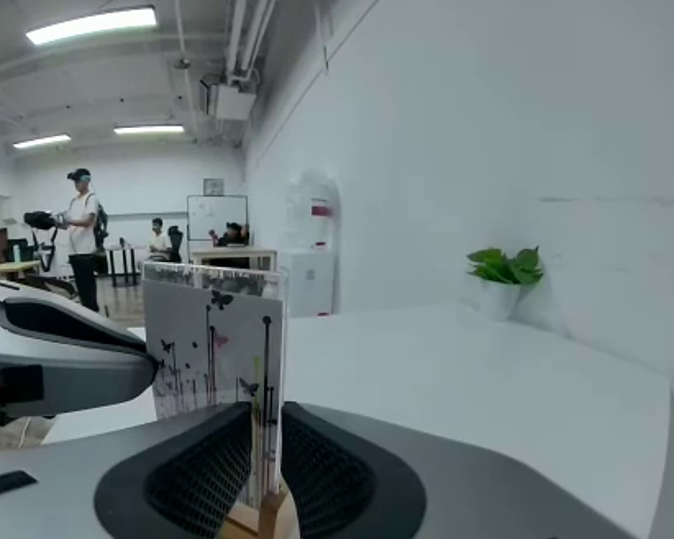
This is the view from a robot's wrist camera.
Q1. I'd like the distance from the camera to point (202, 84).
1. 466 cm
2. 228 cm
A1. 2.

Q2. I'd like the distance from the camera to point (169, 200).
1. 649 cm
2. 395 cm
A2. 2.

Q3. I'd like the distance from the camera to point (473, 339).
1. 48 cm
2. 98 cm
A3. 1.

Q4. I'd like the distance from the camera to point (158, 215).
1. 1291 cm
2. 709 cm
3. 214 cm
4. 390 cm
A4. 4.

Q5. I'd like the distance from the camera to point (337, 126).
1. 139 cm
2. 406 cm
3. 237 cm
4. 695 cm
A5. 1.

Q6. I'd like the distance from the camera to point (113, 264).
1. 344 cm
2. 185 cm
A6. 1.

Q7. i need the depth for point (482, 120)
1. 136 cm
2. 65 cm
A7. 2.

